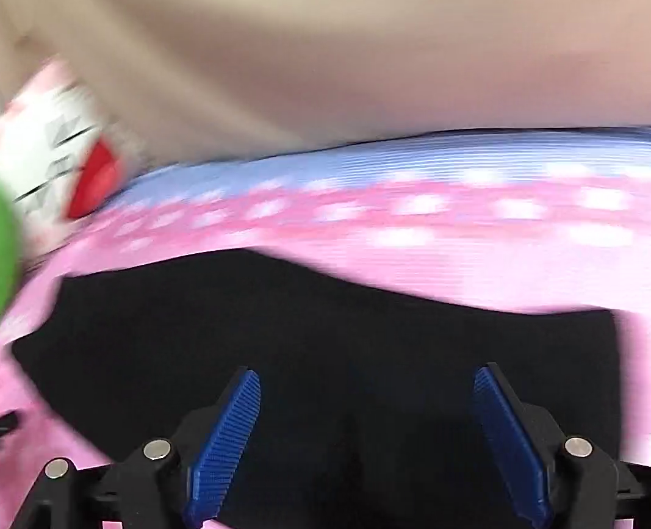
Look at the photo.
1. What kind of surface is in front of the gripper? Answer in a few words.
A patterned pink fabric surface
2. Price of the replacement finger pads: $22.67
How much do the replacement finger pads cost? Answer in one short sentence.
The replacement finger pads cost $22.67.
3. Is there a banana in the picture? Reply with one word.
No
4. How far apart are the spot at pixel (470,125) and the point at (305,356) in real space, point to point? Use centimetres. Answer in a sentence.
The straight-line distance between the spot at pixel (470,125) and the point at (305,356) is 35.4 centimetres.
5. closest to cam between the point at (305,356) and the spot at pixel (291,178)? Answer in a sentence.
Of the point at (305,356) and the spot at pixel (291,178), the camera is closer to the point at (305,356).
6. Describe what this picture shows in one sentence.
A gripper with two blue-padded fingers is over a piece of black cloth lying on pink and blue patterned fabric, with a white and red item and something green at the left edge.
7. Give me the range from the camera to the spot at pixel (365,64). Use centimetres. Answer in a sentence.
The distance between the camera and the spot at pixel (365,64) comes out to 37.3 centimetres.
